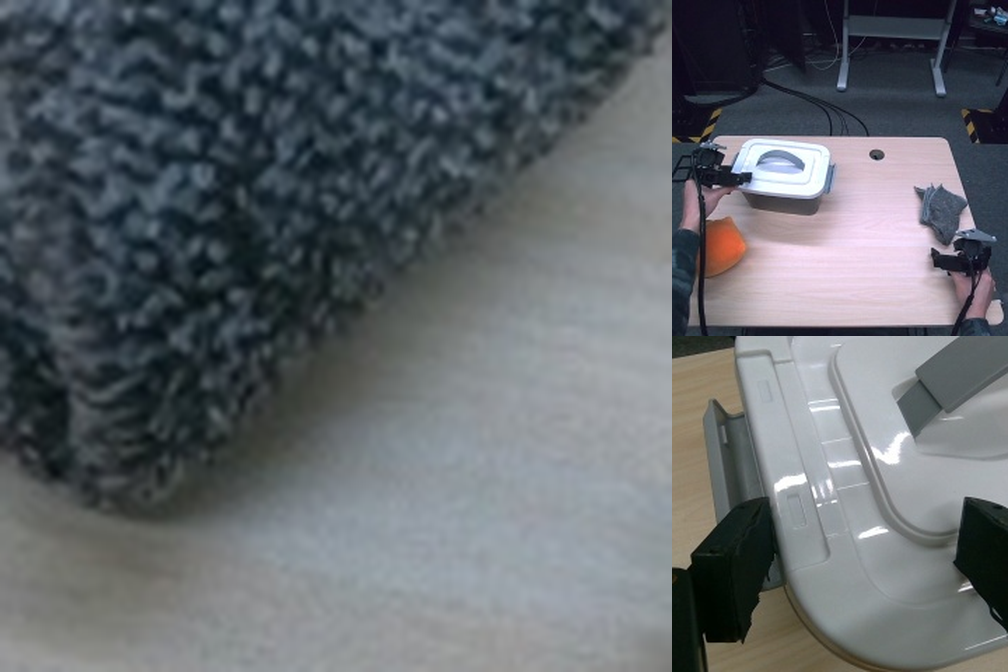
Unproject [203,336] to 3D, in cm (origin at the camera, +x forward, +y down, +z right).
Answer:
(8.7, 0.0, -0.8)

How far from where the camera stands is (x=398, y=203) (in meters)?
0.094

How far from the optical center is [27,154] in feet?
0.264

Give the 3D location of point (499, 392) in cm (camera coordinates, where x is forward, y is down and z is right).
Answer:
(11.6, 0.5, 1.2)

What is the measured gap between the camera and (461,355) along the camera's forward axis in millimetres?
118

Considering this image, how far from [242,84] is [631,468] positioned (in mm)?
50

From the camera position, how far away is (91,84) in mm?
79

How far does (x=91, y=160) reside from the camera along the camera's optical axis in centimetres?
8.0

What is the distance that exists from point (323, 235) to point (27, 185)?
0.019 metres

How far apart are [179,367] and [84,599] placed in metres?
0.023

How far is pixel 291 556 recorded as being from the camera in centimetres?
10.5

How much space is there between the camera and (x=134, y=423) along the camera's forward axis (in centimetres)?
8.9

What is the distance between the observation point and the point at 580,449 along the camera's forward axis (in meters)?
0.115

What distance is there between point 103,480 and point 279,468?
0.018 m

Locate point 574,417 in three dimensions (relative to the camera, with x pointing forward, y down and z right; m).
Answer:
(0.117, 0.007, 0.018)

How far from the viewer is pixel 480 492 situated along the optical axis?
0.366 ft
